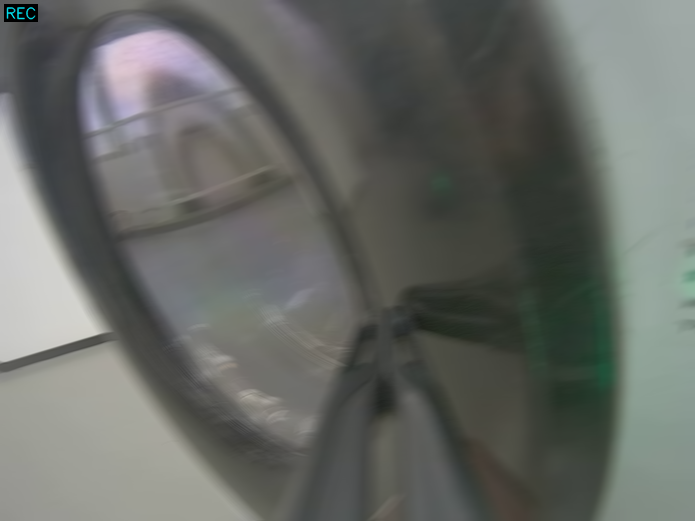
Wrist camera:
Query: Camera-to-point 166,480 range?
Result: 753 mm
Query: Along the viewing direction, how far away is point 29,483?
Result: 845 mm
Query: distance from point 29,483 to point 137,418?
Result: 257 mm
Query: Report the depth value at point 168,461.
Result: 795 mm
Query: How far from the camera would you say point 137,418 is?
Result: 946 mm
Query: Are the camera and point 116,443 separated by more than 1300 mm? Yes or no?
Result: No
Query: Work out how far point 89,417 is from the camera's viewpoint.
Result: 1009 mm
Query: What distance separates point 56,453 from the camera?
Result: 917 mm
